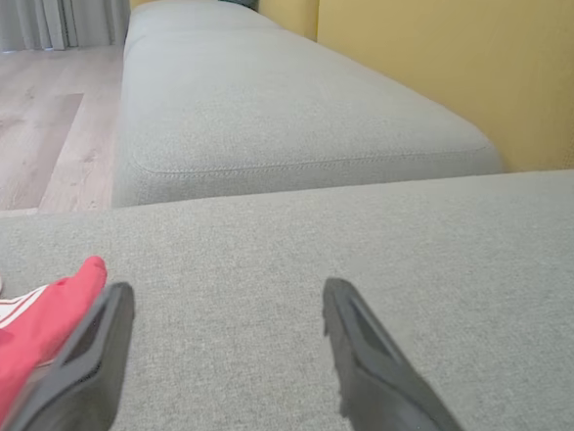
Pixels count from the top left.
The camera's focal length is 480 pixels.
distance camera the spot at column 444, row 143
0.718 metres
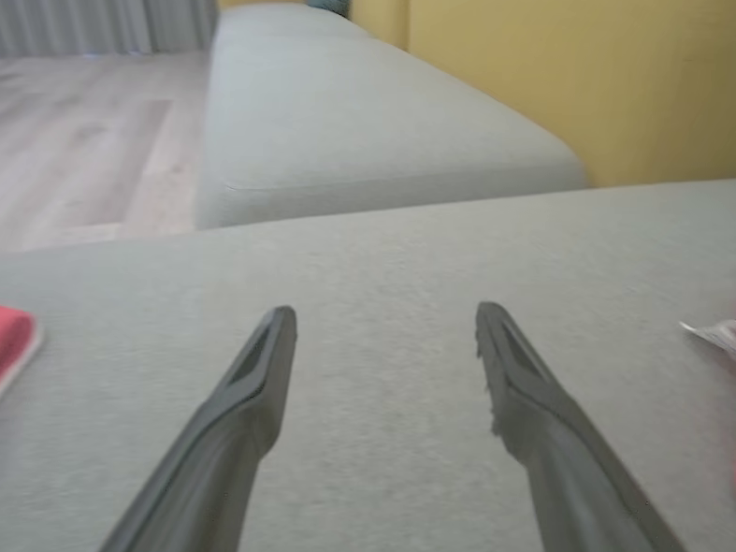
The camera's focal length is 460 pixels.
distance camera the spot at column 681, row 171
0.629 metres
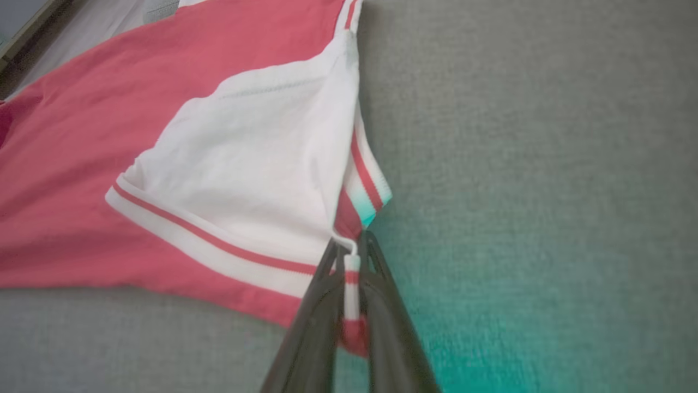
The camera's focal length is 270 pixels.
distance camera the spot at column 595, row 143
0.106 metres
